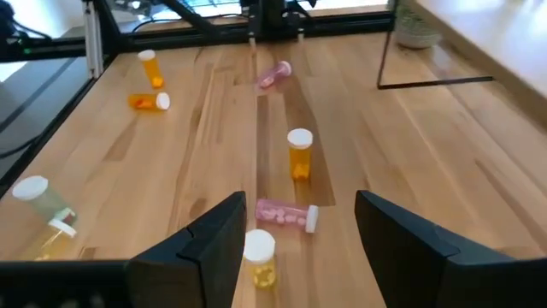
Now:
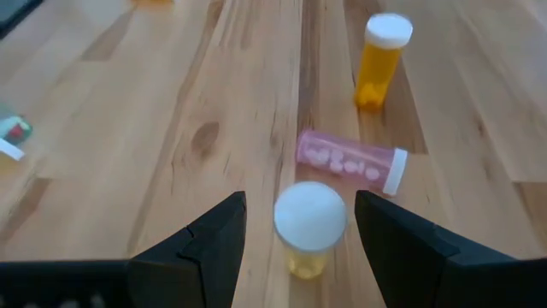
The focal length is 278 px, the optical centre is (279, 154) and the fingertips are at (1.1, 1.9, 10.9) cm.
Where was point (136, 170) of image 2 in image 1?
[153, 237]
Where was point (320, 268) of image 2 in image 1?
[272, 279]
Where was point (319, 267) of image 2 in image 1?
[271, 278]
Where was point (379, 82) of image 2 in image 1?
[304, 163]
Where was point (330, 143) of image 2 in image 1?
[276, 205]
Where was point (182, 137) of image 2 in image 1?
[182, 211]
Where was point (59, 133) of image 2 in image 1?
[97, 216]
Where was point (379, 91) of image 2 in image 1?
[304, 169]
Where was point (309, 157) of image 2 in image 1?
[264, 215]
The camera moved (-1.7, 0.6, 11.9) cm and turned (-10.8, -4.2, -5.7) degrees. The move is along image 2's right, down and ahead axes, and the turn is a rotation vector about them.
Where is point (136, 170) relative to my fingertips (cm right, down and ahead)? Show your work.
Same point in image 1: (153, 237)
Lens distortion: small
With the camera's turn undone = (153, 237) rotated by (10.8, 4.2, 5.7) degrees = (176, 170)
Parallax in x = 176 − 136 = 40 px
Pixels from centre = 176 − 279 = -103 px
Depth = (focal length × move right − pixels from centre × move ahead) / parallax = (278 × (-1.7) − (-103) × 11.9) / 40 = (-472.6 − (-1225.7)) / 40 = 753.1 / 40 = 18.8 cm
Right of the camera = (x − centre x) × depth / focal length = (136 − 279) × 18.8 / 278 = -9.7 cm
Down from the camera = (y − centre y) × depth / focal length = (170 − 154) × 18.8 / 278 = 1.1 cm
Offset = (right, down, depth) − fingertips = (-9.7, 1.1, 18.8) − (1.1, 1.9, 10.9) = (-10.8, -0.8, 7.9) cm
Would closing now pinch that exact spot? no
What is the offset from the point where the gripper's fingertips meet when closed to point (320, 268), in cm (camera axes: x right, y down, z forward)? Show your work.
Same point in image 1: (272, 279)
Lens distortion: small
With the camera's turn undone = (272, 279) rotated by (10.8, 4.2, 5.7) degrees = (283, 220)
Parallax in y = 220 − 268 = -48 px
Pixels from centre = 220 − 154 = 66 px
Depth = (focal length × move down − pixels from centre × move ahead) / parallax = (278 × 0.6 − 66 × 11.9) / (-48) = (166.8 − 785.4) / (-48) = -618.6 / (-48) = 12.9 cm
Right of the camera = (x − centre x) × depth / focal length = (320 − 279) × 12.9 / 278 = 1.9 cm
Down from the camera = (y − centre y) × depth / focal length = (268 − 154) × 12.9 / 278 = 5.3 cm
Offset = (right, down, depth) − fingertips = (1.9, 5.3, 12.9) − (1.1, 1.9, 10.9) = (0.8, 3.4, 2.0) cm
Would closing now pinch that exact spot? no
